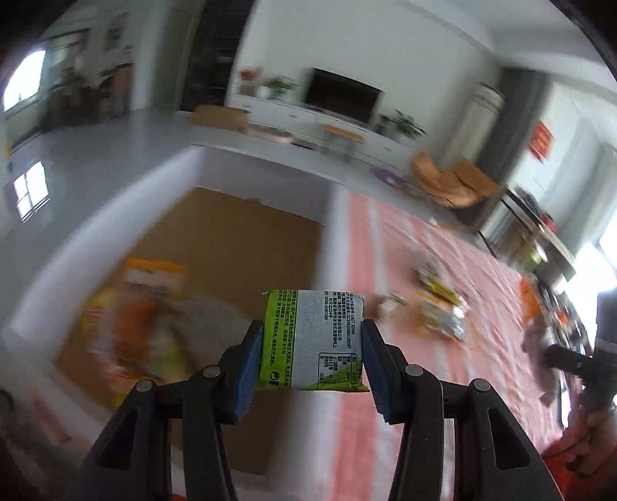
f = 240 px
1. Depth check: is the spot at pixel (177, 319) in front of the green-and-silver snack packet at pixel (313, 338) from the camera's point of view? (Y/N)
N
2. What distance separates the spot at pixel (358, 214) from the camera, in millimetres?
~586 mm
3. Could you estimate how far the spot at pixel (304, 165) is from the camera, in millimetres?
~2098 mm
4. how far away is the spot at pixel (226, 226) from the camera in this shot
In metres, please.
~0.399 m
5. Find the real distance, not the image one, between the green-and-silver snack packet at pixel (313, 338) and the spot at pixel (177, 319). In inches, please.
~8.1 in
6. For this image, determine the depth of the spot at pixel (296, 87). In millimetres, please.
~2264 mm
